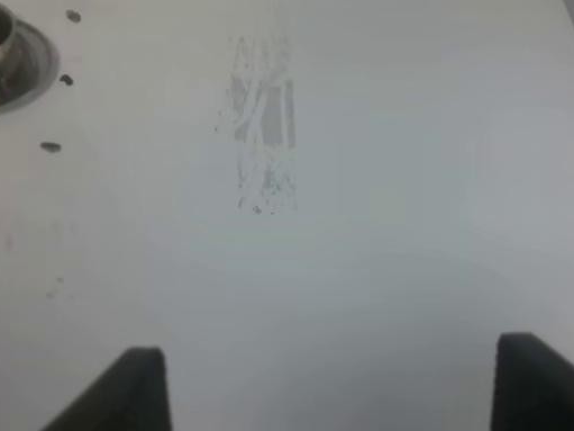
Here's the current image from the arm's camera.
Say whether the spot at pixel (529, 254) sits closer to the lens than the spot at pixel (360, 102) does. Return JSON.

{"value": true}

Is the spot at pixel (275, 107) in front of the spot at pixel (103, 361), as seen from the camera? Return JSON.

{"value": false}

Which one's further back, the spot at pixel (382, 7) or the spot at pixel (507, 252)? Return JSON.

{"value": "spot at pixel (382, 7)"}

Quick one: depth of the spot at pixel (297, 132)? Use centimetres. A rough figure will do. Return JSON.

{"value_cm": 47}

Find the real distance, not the image one, between the spot at pixel (360, 102) and the spot at pixel (507, 252). Use centimetres. A rough figure will do. Return JSON.

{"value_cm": 15}

